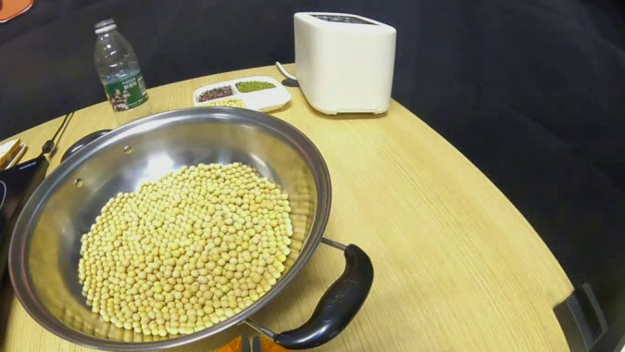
Judging from the image, how far is the spot at (224,137) from the spot at (16,305) (metres)? A rough figure will do.
Answer:
About 0.28m.
Judging from the image, how far is the spot at (297,75) from the spot at (7,248) (metres)? A rough figure will do.
Answer:
About 0.53m.
Judging from the image, how far is the spot at (199,153) from the spot at (72,77) (metres)? A rough figure will do.
Answer:
About 0.56m.
Of the spot at (16,305) and the spot at (297,75), which sits deeper in the scene?
Answer:
The spot at (297,75).
Camera-wise, the spot at (199,153) or the spot at (72,77), which is closer?
Answer:
The spot at (199,153).
For the spot at (52,119) and the spot at (224,137), which is farther from the camera?
Answer:
The spot at (52,119).
In this picture, how far from the camera is the spot at (7,248) (metres)? A rough figure will do.
Answer:
About 0.16m.
